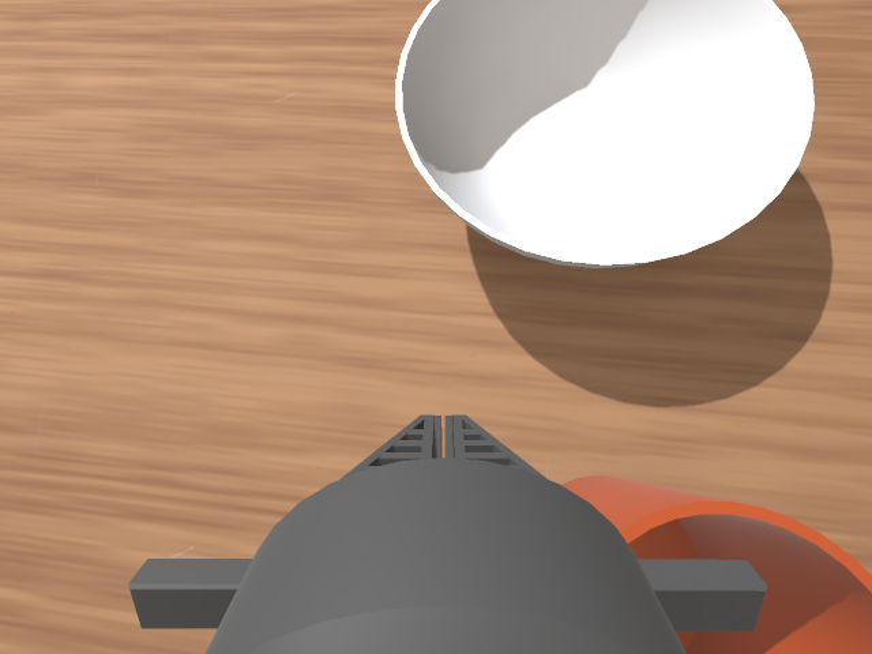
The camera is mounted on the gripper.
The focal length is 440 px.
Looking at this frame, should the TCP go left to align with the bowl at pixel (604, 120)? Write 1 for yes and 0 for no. 0
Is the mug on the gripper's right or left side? right
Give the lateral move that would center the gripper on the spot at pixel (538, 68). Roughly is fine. right 0.06 m
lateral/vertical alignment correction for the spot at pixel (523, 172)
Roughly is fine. right 0.05 m, then up 0.07 m
